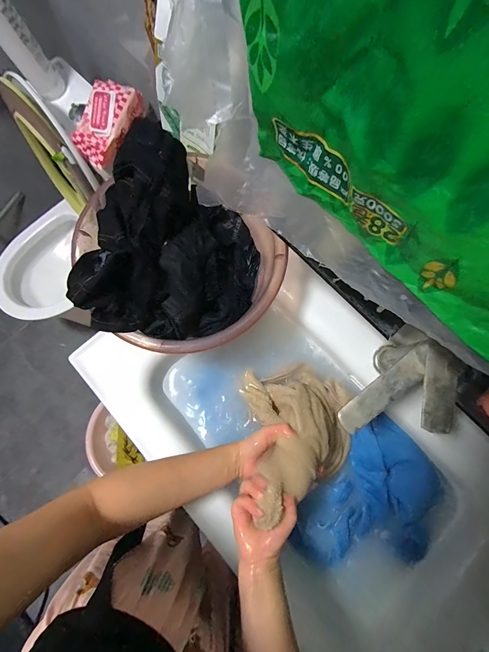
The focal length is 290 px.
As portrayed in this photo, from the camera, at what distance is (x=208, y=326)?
480 mm

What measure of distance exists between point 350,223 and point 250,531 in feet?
1.34

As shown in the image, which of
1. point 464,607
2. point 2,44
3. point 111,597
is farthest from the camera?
point 2,44

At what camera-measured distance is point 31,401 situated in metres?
1.33

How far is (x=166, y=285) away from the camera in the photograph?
460mm

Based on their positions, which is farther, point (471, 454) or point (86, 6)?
point (86, 6)

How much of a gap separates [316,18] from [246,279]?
40.5cm

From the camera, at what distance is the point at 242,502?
0.41m

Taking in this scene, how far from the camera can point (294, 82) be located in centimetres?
18.6

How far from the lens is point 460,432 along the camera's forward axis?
20.32 inches

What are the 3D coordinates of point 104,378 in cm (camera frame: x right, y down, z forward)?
(-26.3, 9.9, 54.5)

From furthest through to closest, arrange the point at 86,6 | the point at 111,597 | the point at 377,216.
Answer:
the point at 86,6 → the point at 111,597 → the point at 377,216

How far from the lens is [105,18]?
0.89 m

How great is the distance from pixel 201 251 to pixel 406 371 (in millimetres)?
367

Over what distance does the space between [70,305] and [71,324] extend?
494mm

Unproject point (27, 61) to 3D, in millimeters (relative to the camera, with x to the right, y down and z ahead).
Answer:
(-514, -627, 686)

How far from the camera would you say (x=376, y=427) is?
22.11 inches

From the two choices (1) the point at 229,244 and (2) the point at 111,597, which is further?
(1) the point at 229,244

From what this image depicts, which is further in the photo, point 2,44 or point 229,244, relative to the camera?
point 2,44

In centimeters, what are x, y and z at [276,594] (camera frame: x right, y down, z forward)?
(3.9, 33.6, 36.2)

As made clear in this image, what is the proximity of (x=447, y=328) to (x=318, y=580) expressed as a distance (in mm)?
507

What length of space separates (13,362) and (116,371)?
1178 millimetres

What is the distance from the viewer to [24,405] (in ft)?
4.33
